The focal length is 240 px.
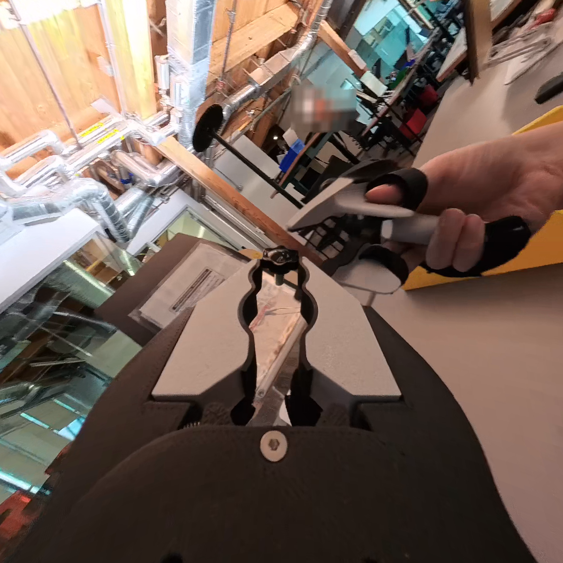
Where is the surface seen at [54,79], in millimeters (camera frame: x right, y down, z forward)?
(-2157, -1923, 2247)

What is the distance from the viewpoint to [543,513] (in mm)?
192

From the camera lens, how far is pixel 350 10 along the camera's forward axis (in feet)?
15.462

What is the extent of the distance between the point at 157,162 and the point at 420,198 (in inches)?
168.69

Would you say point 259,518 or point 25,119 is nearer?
point 259,518

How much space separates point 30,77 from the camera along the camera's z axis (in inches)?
82.41

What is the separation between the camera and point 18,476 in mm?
3629

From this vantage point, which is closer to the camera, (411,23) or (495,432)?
(495,432)

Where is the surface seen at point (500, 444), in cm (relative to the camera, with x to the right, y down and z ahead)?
(22.1, 16.4, 23.8)

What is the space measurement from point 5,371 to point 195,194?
4137mm

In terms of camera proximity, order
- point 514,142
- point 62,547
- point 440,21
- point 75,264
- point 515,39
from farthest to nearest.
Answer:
point 440,21 → point 75,264 → point 515,39 → point 514,142 → point 62,547

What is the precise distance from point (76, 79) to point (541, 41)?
3591 mm

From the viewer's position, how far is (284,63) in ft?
14.969

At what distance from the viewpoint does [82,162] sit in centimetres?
233.9

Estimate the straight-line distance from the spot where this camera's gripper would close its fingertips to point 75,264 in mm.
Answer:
4415

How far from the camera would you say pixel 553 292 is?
28.7cm

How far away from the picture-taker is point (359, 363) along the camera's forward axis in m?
0.072

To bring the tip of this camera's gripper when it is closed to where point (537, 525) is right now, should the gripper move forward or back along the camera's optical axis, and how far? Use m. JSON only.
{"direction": "forward", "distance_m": 0.038}

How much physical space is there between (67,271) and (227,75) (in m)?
4.044

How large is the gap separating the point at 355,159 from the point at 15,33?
335.7 centimetres

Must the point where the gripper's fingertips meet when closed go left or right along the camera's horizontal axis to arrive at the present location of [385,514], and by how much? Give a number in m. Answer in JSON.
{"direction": "right", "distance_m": 0.019}

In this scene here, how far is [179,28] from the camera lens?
7.054 feet

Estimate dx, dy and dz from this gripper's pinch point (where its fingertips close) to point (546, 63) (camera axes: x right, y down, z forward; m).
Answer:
(0.790, -0.634, 0.550)

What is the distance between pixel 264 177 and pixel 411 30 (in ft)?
17.001

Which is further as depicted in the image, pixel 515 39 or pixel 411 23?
pixel 411 23

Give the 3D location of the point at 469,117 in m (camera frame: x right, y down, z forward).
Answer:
(0.736, -0.645, 0.927)

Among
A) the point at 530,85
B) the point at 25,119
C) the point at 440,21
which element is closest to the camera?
the point at 530,85
